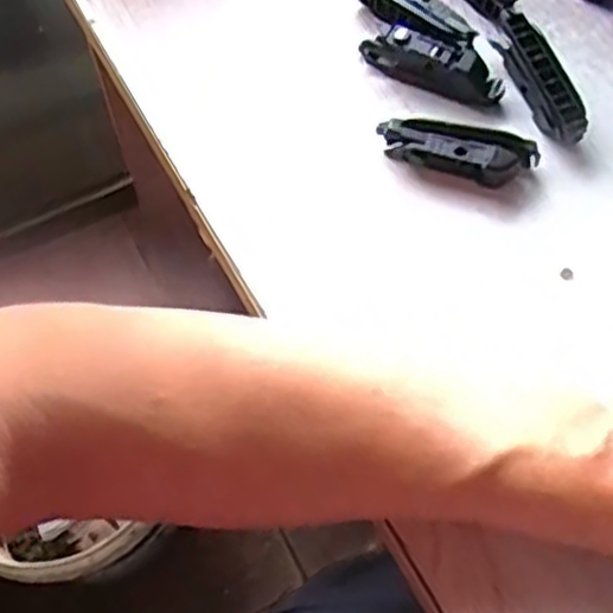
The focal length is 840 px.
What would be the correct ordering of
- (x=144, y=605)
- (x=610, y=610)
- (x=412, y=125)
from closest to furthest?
(x=610, y=610), (x=412, y=125), (x=144, y=605)

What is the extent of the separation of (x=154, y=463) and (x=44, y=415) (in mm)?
41

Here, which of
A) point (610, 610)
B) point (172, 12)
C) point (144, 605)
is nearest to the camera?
point (610, 610)

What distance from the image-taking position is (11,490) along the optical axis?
0.276 metres

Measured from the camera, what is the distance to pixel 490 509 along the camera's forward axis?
1.047 ft

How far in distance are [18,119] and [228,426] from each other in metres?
1.156

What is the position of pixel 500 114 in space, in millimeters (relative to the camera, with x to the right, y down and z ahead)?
(104, -103, 445)

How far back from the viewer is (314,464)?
30.9cm

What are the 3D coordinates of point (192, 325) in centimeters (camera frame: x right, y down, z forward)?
(-4.4, 0.7, 32.9)

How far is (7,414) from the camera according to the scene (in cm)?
27.2

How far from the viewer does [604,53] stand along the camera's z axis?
1.521ft

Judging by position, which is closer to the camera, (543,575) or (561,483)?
(561,483)

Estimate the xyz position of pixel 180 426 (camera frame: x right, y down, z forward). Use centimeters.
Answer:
(-4.3, 4.1, 29.2)

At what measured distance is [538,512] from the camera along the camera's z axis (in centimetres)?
31.7

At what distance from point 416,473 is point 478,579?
64mm

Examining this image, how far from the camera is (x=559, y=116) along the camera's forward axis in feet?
1.397

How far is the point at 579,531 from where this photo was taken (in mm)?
318

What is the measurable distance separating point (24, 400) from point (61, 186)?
111.6cm

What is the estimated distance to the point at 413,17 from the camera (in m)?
0.454

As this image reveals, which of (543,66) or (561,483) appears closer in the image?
(561,483)

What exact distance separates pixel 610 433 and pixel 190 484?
16.1 centimetres

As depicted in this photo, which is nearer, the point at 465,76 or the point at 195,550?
the point at 465,76

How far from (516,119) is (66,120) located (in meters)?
1.011
